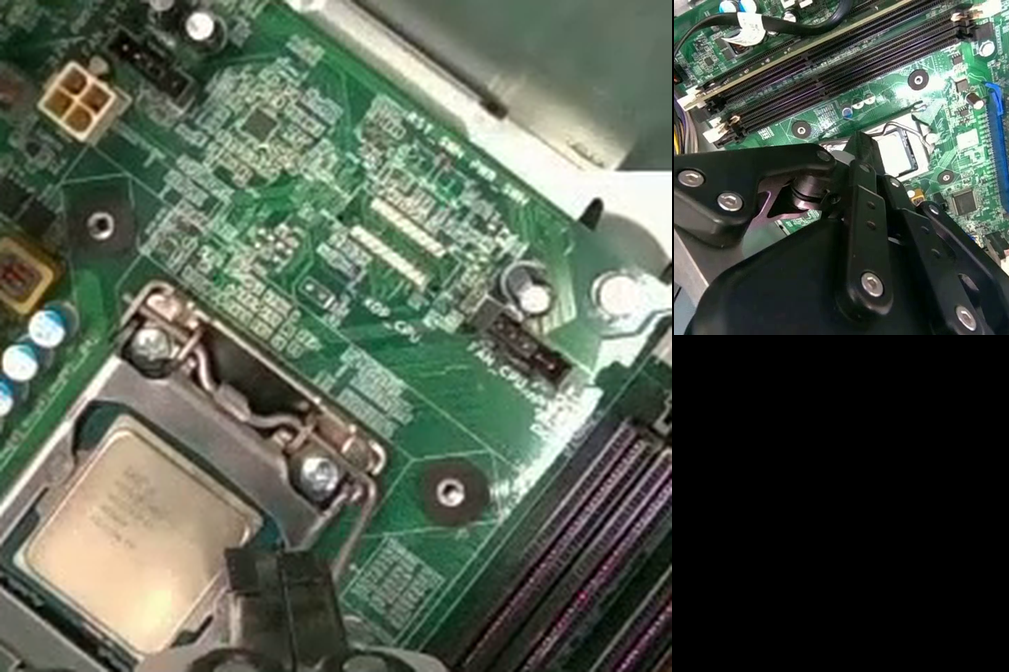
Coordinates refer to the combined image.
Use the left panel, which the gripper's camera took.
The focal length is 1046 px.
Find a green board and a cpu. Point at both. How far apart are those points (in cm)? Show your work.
Green board: pixel (240, 157), depth ≈ 18.1 cm
Cpu: pixel (139, 520), depth ≈ 17.6 cm
Difference across the image ≈ 6.4 cm
Depth difference = 18.1 − 17.6 = 0.5 cm
Straight-line distance = √(difference across the image² + depth difference²) = √(6.4² + 0.5²) = 6.4 cm
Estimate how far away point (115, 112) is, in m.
0.18
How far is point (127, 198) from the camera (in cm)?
18.2
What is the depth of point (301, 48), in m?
0.18
